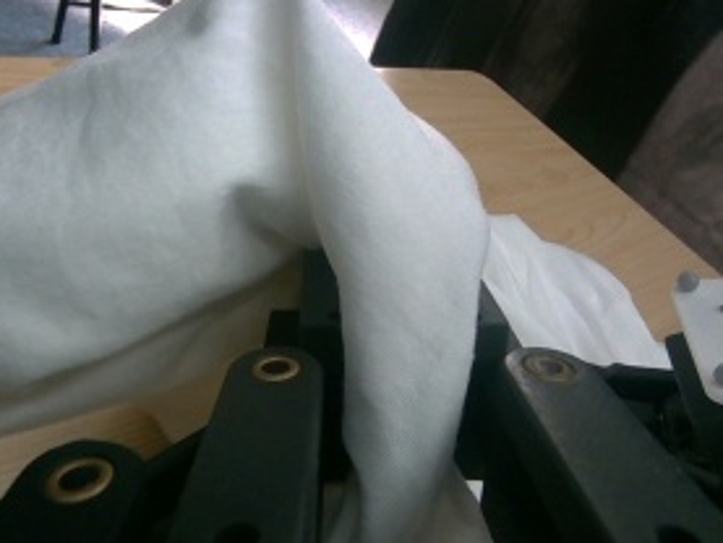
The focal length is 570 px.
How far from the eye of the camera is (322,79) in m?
0.086

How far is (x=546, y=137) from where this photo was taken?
0.618 metres

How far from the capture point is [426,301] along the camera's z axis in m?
0.081

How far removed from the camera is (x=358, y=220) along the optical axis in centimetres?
8.2

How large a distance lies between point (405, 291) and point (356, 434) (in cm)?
2.1

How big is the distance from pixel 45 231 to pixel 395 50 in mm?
1612

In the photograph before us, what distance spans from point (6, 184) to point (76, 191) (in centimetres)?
1.2

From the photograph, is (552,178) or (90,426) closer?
(90,426)

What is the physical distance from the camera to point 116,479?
5.5 cm

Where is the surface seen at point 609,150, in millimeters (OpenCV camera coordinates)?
(608, -300, 1427)

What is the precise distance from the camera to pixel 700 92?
126.4cm

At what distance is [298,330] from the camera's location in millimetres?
81

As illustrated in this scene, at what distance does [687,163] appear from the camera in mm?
1301

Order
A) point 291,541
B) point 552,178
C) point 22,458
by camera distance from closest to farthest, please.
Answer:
point 291,541 < point 22,458 < point 552,178

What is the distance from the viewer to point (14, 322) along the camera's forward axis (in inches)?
3.47

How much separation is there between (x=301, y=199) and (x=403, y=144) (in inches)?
0.76

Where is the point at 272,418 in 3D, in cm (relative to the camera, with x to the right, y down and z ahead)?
(-1.0, 1.6, 6.3)

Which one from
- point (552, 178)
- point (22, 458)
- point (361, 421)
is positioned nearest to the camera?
point (361, 421)

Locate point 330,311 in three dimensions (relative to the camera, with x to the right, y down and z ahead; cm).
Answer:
(-0.5, 0.6, 8.4)

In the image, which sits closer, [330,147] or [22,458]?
[330,147]

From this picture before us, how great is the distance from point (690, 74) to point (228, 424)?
1483 millimetres

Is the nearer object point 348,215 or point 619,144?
point 348,215

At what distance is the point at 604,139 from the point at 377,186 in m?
1.511
